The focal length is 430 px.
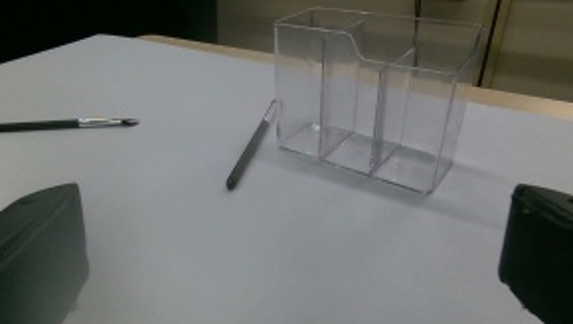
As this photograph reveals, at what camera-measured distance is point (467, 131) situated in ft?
1.23

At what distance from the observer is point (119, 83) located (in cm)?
48.7

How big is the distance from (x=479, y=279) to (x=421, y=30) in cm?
17.0

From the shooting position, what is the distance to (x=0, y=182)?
309 mm

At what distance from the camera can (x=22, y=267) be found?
0.212 ft

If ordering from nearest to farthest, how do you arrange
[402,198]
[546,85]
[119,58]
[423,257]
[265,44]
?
[423,257]
[402,198]
[119,58]
[546,85]
[265,44]

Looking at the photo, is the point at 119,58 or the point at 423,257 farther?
the point at 119,58

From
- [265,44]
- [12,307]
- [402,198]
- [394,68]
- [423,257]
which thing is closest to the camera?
[12,307]

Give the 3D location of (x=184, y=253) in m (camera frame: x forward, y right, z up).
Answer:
(0.246, -0.060, -0.054)

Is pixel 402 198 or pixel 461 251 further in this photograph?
pixel 402 198

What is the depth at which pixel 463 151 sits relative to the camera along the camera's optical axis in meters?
0.35

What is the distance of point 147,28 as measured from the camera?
1213mm

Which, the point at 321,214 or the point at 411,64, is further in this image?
the point at 411,64

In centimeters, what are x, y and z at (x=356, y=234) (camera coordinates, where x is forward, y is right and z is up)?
(26.2, 4.2, -4.4)

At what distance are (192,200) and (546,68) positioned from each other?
55.42 inches

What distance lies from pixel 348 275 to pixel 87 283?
0.465 ft

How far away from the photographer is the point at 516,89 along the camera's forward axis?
143.6 cm

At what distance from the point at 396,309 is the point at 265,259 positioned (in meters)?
0.07

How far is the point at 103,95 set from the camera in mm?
456

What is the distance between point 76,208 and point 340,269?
176 mm

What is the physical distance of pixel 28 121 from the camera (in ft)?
1.32

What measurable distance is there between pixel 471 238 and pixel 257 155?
0.541 ft

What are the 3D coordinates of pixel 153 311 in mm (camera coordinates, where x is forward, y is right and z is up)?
(210, -67, -75)
